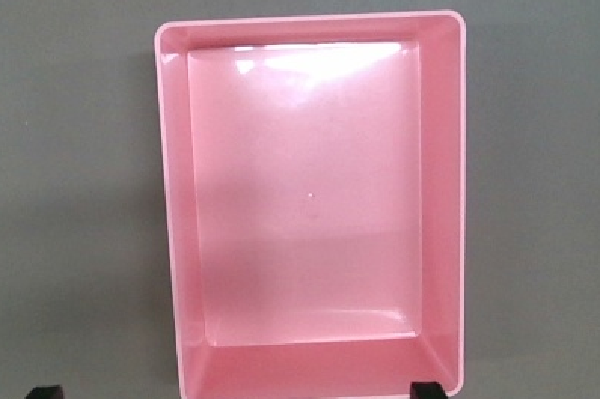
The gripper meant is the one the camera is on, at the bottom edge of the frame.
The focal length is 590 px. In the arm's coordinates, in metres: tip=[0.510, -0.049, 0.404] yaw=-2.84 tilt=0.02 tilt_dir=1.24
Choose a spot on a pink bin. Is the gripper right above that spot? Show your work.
Pink bin: pixel (314, 127)
Spot straight below the gripper: (266, 186)
Gap right in the picture ≈ 0.046 m
Gap up in the picture ≈ 0.057 m
Picture right, in the arm's axes = (cos(yaw), sin(yaw)) = (cos(-2.84), sin(-2.84)) = (-0.955, -0.297)
Picture up, in the arm's axes = (-sin(yaw), cos(yaw)) = (0.297, -0.955)
Move = gap right · picture right + gap up · picture up = 0.046 · (-0.955, -0.297) + 0.057 · (0.297, -0.955) = (-0.027, -0.068) m
Target = tip + move = (0.510, -0.049) + (-0.027, -0.068) = (0.483, -0.117) m
Length of the move = √((-0.027)² + (-0.068)²) = 0.073 m
Lined up (within 0.02 m)? 0.073 ≥ 0.02, so no
